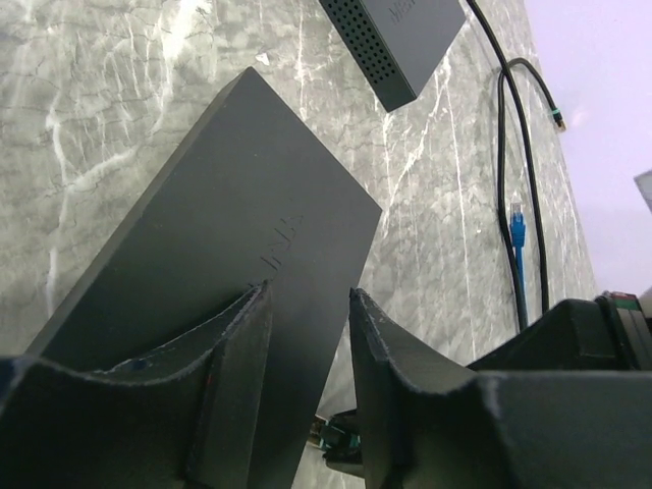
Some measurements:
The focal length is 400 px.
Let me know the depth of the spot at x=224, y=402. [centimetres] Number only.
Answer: 8.6
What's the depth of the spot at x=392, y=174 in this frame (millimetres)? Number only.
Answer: 277
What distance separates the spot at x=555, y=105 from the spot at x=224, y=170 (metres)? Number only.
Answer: 0.690
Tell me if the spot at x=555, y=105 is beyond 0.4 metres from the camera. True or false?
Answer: True
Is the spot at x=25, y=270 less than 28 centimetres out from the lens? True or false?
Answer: True
